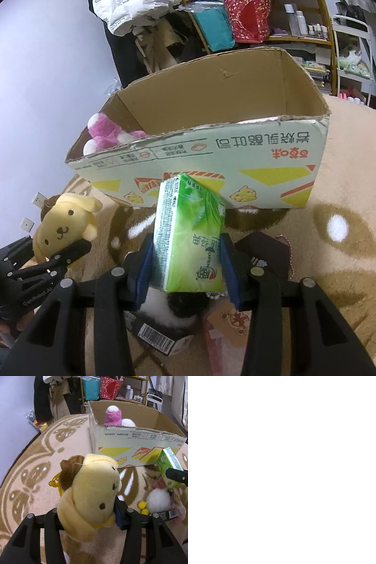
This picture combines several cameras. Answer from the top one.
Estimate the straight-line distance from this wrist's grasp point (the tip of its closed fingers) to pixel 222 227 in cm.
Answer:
2.7

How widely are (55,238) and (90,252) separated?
0.298ft

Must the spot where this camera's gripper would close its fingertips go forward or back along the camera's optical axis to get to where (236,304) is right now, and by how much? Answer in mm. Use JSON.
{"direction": "back", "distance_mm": 62}

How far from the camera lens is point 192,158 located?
0.12 meters

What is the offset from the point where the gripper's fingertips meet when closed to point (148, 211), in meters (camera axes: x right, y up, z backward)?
(-0.052, 0.008, -0.099)

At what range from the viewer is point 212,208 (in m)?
0.13

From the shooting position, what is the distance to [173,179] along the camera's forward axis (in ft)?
0.39

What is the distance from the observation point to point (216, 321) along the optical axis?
0.11 meters

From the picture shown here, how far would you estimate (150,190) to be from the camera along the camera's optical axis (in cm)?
17.9

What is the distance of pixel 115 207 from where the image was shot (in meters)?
0.26

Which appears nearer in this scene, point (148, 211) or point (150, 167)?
point (150, 167)

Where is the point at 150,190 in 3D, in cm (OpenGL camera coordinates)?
(-3.8, -0.2, -18.1)

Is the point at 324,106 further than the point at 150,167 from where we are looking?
No

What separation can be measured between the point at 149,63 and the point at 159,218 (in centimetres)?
105.1

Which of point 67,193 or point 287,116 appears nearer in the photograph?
point 287,116

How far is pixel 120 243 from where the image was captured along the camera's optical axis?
0.22m

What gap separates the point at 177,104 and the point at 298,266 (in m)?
0.25

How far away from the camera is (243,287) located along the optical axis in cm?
6.9

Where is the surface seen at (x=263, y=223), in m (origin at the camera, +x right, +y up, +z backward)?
(0.075, -0.035, -0.162)

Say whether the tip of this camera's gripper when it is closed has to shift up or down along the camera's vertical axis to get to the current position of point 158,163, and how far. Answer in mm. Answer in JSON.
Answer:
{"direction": "up", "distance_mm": 58}

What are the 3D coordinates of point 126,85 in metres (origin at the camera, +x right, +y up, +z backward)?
(-0.371, 0.618, -0.902)

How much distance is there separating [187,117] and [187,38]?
3.188 ft

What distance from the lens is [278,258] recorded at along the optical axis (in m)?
0.13

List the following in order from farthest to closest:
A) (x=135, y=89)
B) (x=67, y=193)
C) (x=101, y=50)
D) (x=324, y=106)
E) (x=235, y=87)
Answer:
(x=101, y=50) → (x=135, y=89) → (x=235, y=87) → (x=67, y=193) → (x=324, y=106)

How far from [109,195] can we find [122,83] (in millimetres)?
986

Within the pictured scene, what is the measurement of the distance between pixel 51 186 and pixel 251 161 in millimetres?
1252

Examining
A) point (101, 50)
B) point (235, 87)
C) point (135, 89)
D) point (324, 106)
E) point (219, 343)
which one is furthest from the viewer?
point (101, 50)
